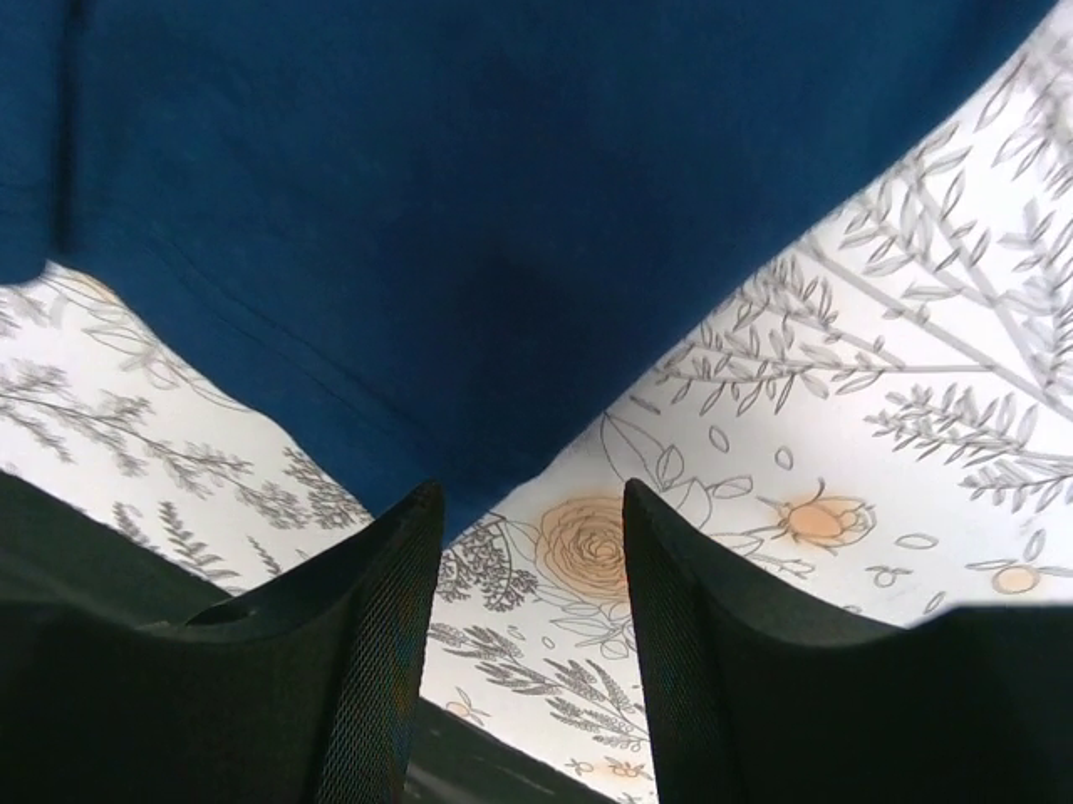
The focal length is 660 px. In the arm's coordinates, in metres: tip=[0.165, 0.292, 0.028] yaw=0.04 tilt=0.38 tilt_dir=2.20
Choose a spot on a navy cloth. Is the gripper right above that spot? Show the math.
Navy cloth: pixel (423, 225)
Spot straight below the gripper: (544, 457)
Error right in the image: about -0.025 m
Error up in the image: about 0.057 m
Image right, in the arm's axes = (cos(yaw), sin(yaw)) = (cos(0.04), sin(0.04)) = (0.999, 0.040)
Image up, in the arm's axes = (-sin(yaw), cos(yaw)) = (-0.040, 0.999)
Move = error right * image right + error up * image up = -0.025 * (0.999, 0.040) + 0.057 * (-0.040, 0.999) = (-0.027, 0.056) m
New position = tip + move = (0.165, 0.292) + (-0.027, 0.056) = (0.138, 0.348) m
Length of the move = sqrt((-0.027)^2 + 0.056^2) = 0.062 m
Lined up (within 0.02 m)? 0.062 >= 0.02, so no
